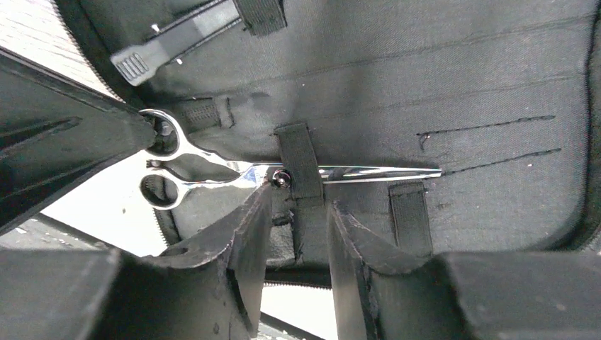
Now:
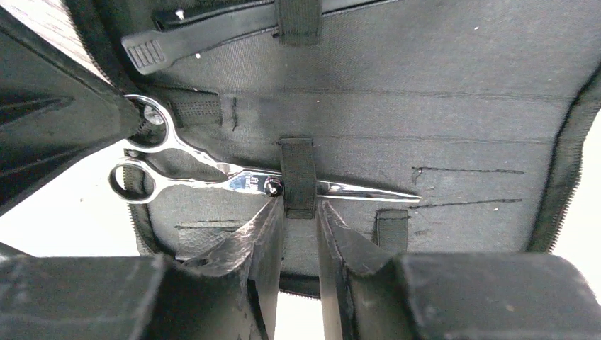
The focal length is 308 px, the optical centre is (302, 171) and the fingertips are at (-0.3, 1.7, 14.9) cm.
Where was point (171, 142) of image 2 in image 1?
[183, 148]
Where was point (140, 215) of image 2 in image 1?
[166, 223]
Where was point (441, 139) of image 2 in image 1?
[443, 97]
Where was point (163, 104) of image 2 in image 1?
[171, 113]
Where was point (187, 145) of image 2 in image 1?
[198, 149]
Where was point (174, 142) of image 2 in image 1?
[186, 147]
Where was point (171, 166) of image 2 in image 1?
[192, 171]
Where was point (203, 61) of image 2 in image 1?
[191, 67]
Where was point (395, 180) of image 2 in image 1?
[402, 152]
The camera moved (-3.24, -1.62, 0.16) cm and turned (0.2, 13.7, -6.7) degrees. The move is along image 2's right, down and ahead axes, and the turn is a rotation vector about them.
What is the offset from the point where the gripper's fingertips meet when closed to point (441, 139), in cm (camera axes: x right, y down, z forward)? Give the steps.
Same point in image 1: (443, 97)
Lens distortion: small
Corrected for the turn = (443, 97) rotated by (-0.2, -13.7, 6.7) degrees = (368, 115)
Disparity in x = 368 − 441 = -73 px
Pixels from centre = 368 − 302 = 66 px
Depth = (focal length × move right − pixels from centre × move ahead) ÷ disparity = (308 × (-3.24) − 66 × 0.16) ÷ (-73) = (-997.92 − 10.56) ÷ (-73) = -1008.48 ÷ (-73) = 13.8 cm
Right of the camera = (x − centre x) × depth ÷ focal length = (441 − 302) × 13.8 ÷ 308 = 6.2 cm
Down from the camera = (y − centre y) × depth ÷ focal length = (139 − 171) × 13.8 ÷ 308 = -1.4 cm
From the fingertips = (right, down, depth) − fingertips = (6.2, -1.4, 13.8) − (-0.3, 1.7, 14.9) = (6.5, -3.1, -1.1) cm
Would closing now pinch that exact spot? no
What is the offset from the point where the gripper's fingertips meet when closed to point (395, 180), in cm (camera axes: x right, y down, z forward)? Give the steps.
Same point in image 1: (402, 152)
Lens distortion: small
Corrected for the turn = (402, 152) rotated by (-0.2, -13.7, 6.7) degrees = (327, 161)
Disparity in x = 327 − 395 = -68 px
Pixels from centre = 327 − 302 = 25 px
Depth = (focal length × move right − pixels from centre × move ahead) ÷ disparity = (308 × (-3.24) − 25 × 0.16) ÷ (-68) = (-997.92 − 4) ÷ (-68) = -1001.92 ÷ (-68) = 14.7 cm
Right of the camera = (x − centre x) × depth ÷ focal length = (395 − 302) × 14.7 ÷ 308 = 4.4 cm
Down from the camera = (y − centre y) × depth ÷ focal length = (180 − 171) × 14.7 ÷ 308 = 0.4 cm
From the fingertips = (right, down, depth) − fingertips = (4.4, 0.4, 14.7) − (-0.3, 1.7, 14.9) = (4.7, -1.3, -0.2) cm
Would closing now pinch that exact spot? maybe
